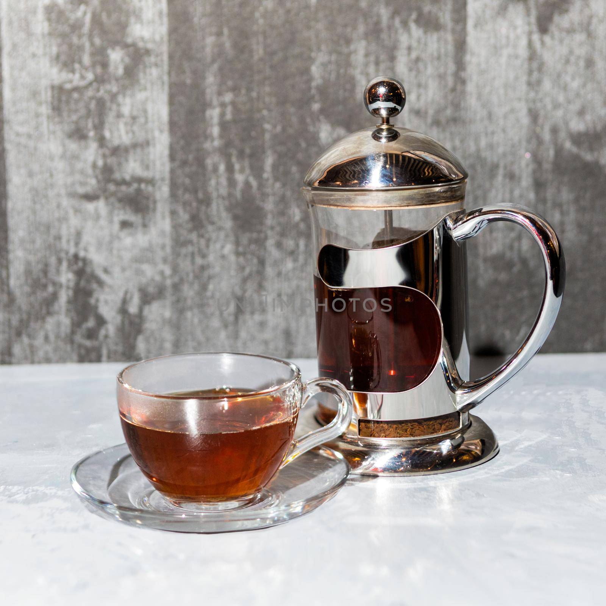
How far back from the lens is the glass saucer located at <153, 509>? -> 58.7 cm
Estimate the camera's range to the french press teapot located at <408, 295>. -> 63.8 cm
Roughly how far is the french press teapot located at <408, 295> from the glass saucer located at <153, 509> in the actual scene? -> 17.6 cm
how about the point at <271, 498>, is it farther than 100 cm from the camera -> no
